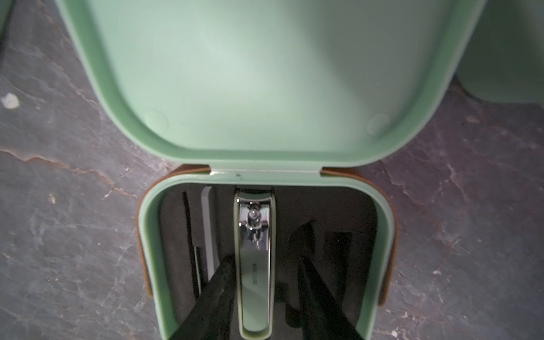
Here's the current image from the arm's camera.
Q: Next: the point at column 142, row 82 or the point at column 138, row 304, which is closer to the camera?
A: the point at column 142, row 82
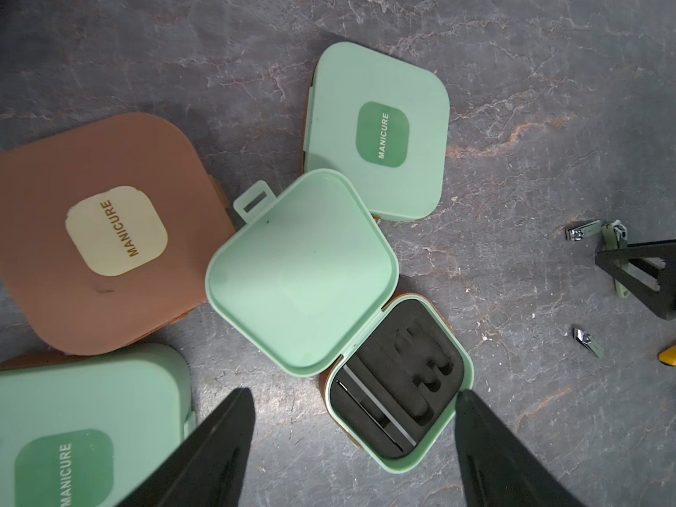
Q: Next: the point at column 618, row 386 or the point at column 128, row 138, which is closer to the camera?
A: the point at column 128, row 138
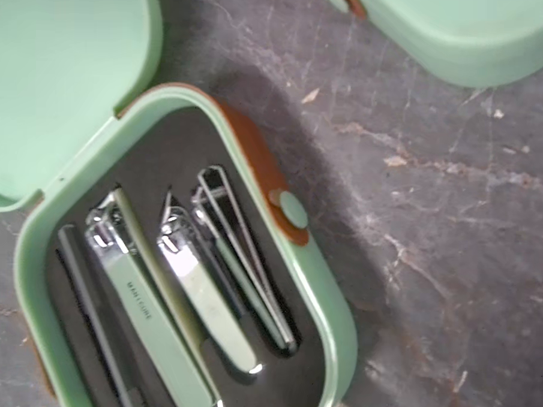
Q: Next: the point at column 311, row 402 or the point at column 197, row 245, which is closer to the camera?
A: the point at column 311, row 402
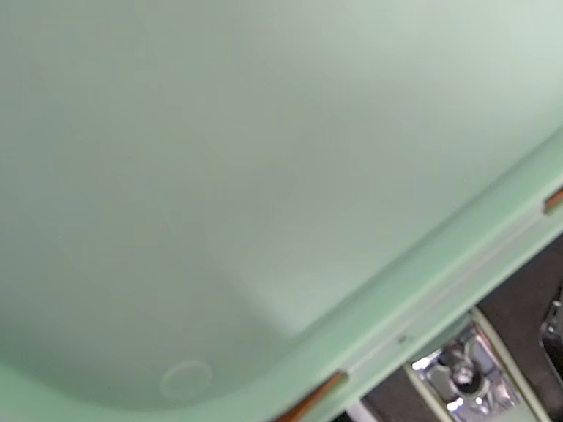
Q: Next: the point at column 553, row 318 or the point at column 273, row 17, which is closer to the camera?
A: the point at column 273, row 17
